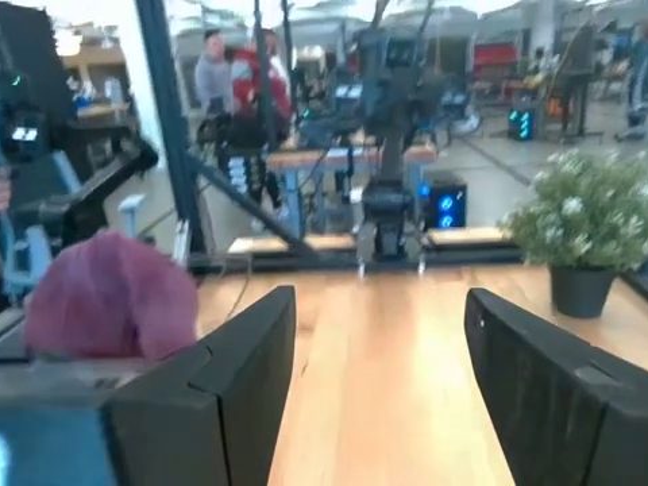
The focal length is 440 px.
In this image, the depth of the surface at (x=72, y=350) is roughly 447 millimetres.
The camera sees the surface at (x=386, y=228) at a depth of 792 millimetres.
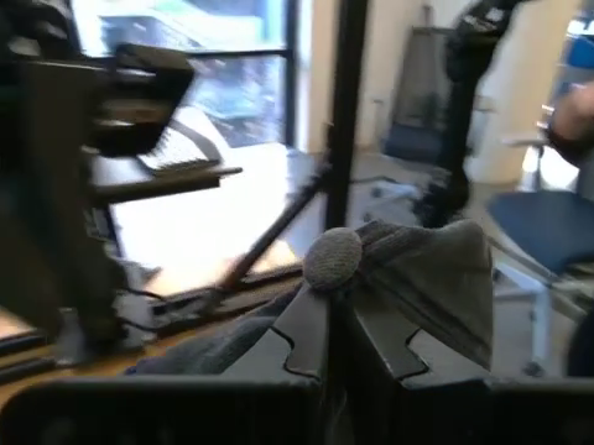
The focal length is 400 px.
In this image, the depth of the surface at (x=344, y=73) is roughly 530 millimetres.
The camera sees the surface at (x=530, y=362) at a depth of 1762 millimetres.
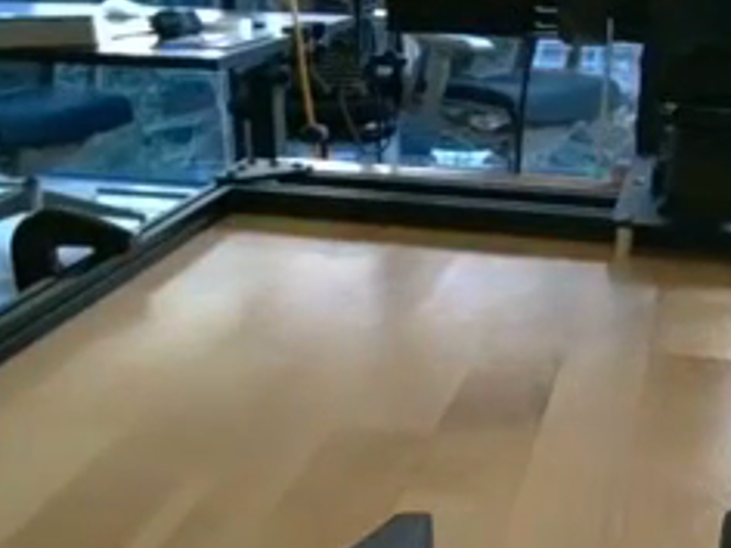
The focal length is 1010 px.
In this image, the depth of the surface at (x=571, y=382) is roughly 521 millimetres.
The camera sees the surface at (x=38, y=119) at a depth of 3363 millimetres.
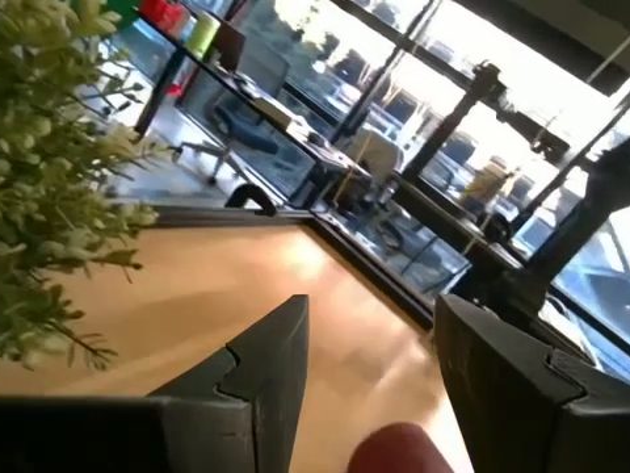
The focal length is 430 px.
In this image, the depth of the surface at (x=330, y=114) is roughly 3630 millimetres.
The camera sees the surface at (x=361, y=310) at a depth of 659 millimetres.
